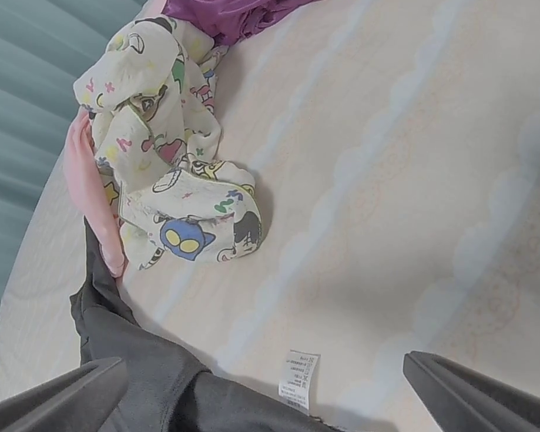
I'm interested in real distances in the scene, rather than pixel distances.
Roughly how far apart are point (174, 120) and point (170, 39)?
0.07m

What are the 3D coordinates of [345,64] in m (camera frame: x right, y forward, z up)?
(0.053, 0.195, 0.104)

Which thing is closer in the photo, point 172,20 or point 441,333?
point 441,333

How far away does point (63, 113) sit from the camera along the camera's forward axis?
3.883ft

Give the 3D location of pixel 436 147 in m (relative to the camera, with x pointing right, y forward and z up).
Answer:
(0.083, 0.138, 0.033)

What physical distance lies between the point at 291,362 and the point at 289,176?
11.2cm

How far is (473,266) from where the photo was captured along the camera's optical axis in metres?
0.11

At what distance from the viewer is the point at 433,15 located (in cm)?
15.8

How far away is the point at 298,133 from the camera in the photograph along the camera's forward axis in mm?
204

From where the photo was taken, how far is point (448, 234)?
0.406 feet

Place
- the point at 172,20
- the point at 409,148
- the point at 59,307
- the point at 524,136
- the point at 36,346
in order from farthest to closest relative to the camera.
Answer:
the point at 36,346 → the point at 59,307 → the point at 172,20 → the point at 409,148 → the point at 524,136

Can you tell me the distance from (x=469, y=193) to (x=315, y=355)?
0.11 metres

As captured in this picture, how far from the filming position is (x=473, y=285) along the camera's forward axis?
0.363 feet

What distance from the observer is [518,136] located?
112 mm

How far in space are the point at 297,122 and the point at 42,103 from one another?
56.72 inches

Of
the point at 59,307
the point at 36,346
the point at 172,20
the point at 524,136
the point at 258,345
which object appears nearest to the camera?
the point at 524,136

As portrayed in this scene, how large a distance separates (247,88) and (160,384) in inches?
9.79

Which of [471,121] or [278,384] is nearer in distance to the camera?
[471,121]

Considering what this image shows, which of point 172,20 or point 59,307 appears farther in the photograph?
point 59,307

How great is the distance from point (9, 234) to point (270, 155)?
5.763 ft

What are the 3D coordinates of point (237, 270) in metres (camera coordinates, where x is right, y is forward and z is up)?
(-0.022, 0.199, -0.036)

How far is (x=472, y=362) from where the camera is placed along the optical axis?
101mm

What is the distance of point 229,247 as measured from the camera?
0.640 feet
